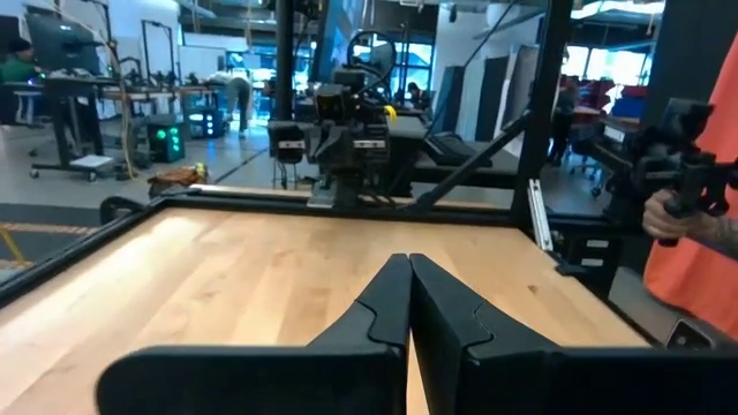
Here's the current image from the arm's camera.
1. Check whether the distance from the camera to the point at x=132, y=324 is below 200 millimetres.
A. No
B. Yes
A
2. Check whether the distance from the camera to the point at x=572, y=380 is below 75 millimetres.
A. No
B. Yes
B
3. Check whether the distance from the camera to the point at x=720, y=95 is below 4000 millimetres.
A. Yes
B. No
A
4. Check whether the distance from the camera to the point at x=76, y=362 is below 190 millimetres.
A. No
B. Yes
A
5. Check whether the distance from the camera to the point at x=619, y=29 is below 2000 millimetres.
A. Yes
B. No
B
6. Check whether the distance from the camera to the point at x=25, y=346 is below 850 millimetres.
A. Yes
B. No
A
